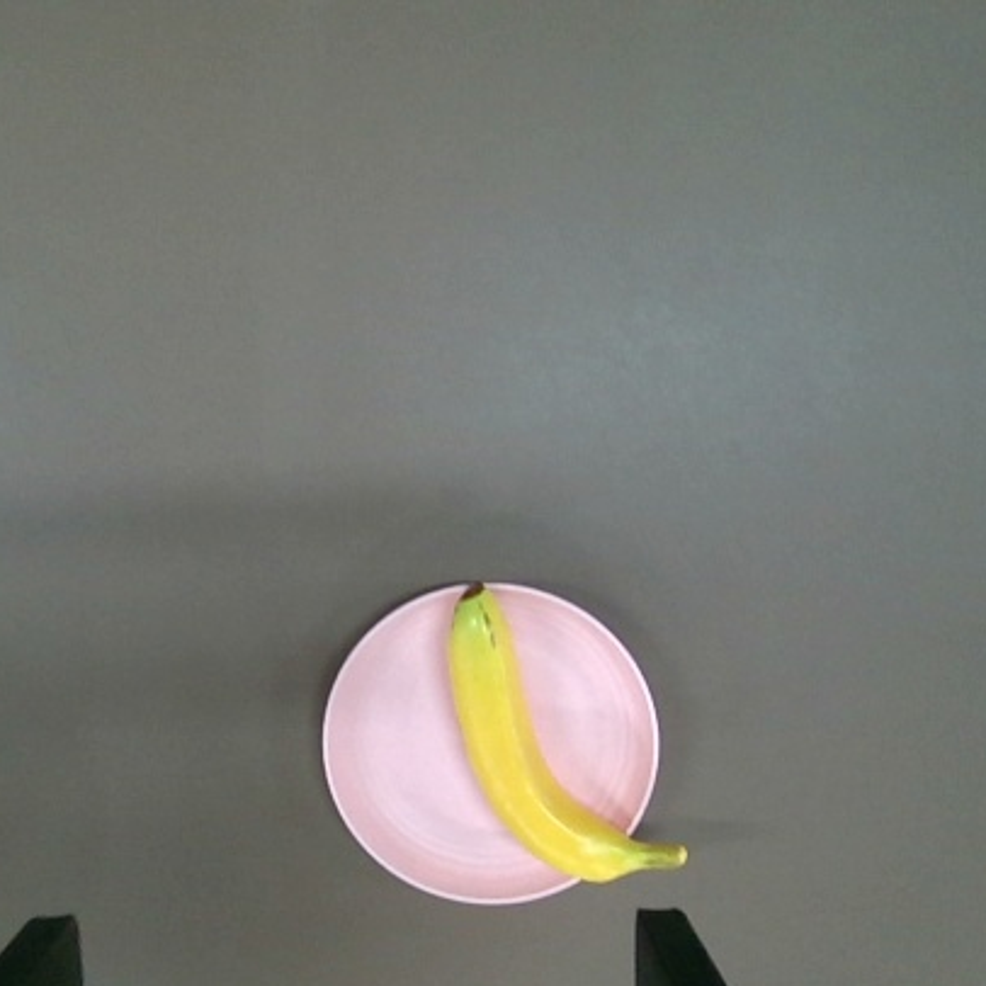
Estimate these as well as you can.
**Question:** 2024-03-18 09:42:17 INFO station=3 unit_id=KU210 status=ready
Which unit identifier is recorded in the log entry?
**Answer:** KU210

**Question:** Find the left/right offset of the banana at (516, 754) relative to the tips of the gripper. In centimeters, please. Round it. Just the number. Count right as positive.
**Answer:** 7

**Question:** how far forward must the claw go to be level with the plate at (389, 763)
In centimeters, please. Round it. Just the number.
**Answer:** 40

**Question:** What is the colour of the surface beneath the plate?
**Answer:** The surface beneath the plate is grey.

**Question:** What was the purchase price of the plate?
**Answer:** The photo cannot show its price.

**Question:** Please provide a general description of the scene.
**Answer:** A banana lies across a round plate, with one end extending beyond the rim. The plate rests on a plain, otherwise empty surface. Two dark gripper tips are partly visible along the bottom edge of the photo.

